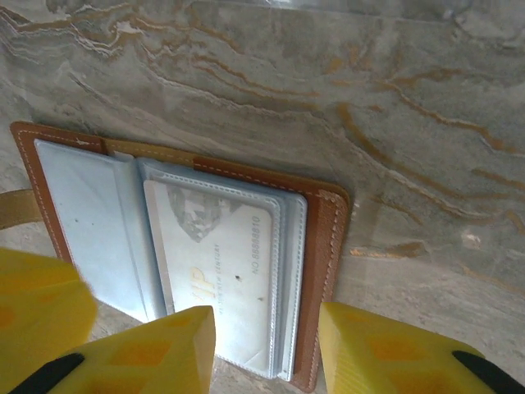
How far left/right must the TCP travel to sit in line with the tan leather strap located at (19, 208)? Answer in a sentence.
To line the gripper up with the tan leather strap located at (19, 208), it needs to move 5 in left.

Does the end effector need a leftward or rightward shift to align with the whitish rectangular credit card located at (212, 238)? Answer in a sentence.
Compared with the jaws, the whitish rectangular credit card located at (212, 238) is off to the left.

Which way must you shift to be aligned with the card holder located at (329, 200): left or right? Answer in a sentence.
Relative to the end effector, the card holder located at (329, 200) falls on the right.

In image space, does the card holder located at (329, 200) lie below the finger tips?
No.

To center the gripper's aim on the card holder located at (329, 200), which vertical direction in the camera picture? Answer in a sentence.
To point right at the card holder located at (329, 200), the image-frame shift for the gripper is up.

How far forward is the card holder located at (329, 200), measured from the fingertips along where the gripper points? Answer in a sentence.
The approach-axis offset between the TCP and the card holder located at (329, 200) is 1 in.

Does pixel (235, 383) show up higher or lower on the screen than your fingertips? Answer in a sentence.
Pixel (235, 383) is lower in the image.

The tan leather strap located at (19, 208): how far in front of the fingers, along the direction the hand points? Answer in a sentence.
To be level with the tan leather strap located at (19, 208), the gripper must still advance 3 in.

